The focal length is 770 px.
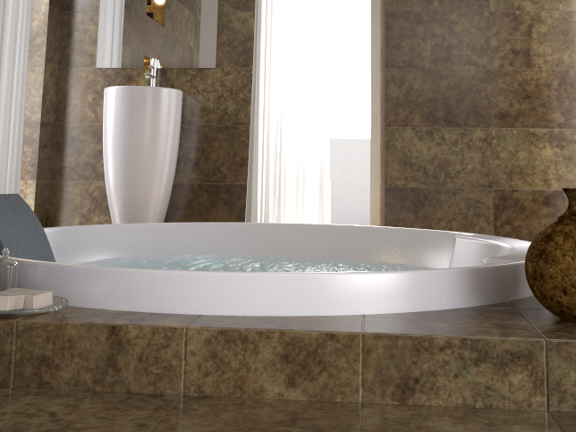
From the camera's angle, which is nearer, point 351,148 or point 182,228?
point 182,228

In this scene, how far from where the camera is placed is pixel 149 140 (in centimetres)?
440

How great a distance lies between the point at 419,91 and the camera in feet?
15.2

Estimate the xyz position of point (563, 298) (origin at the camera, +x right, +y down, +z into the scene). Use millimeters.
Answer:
(547, 159, 1587)

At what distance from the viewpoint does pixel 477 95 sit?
4.58m

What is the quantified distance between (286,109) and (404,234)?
1.72 metres

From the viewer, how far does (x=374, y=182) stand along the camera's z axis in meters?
4.78

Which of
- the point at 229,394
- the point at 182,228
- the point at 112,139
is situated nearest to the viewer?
the point at 229,394

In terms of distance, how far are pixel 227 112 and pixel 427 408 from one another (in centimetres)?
347

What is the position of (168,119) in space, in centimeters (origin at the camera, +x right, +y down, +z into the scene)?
(-69, -55, 446)

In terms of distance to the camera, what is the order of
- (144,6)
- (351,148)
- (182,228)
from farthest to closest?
(351,148), (144,6), (182,228)

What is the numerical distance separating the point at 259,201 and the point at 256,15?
3.73 feet

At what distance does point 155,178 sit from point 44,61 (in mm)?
1051

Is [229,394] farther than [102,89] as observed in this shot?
No

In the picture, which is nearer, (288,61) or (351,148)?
(288,61)

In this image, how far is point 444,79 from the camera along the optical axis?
15.1 feet

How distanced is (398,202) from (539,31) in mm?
1340

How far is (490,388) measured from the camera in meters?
1.49

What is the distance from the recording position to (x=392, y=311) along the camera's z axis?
1720mm

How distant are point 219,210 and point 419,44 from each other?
5.19 ft

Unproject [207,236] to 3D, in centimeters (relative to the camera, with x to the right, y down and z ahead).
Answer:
(-33, 8, 332)

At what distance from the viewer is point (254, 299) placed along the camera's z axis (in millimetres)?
1666

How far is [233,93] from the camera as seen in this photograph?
15.6 feet
